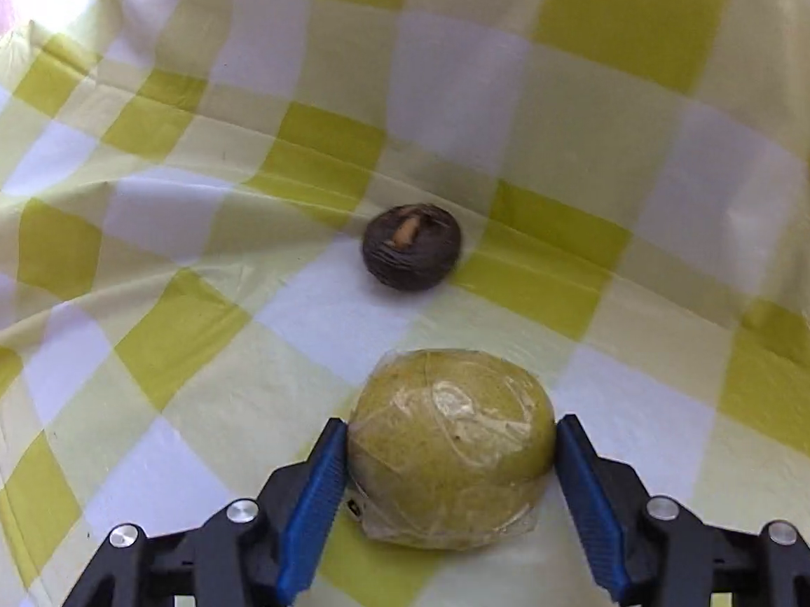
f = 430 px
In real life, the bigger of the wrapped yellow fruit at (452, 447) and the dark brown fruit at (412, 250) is the wrapped yellow fruit.
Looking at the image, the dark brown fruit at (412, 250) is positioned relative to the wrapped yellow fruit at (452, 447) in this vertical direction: up.
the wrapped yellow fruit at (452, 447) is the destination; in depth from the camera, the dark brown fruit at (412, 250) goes closer
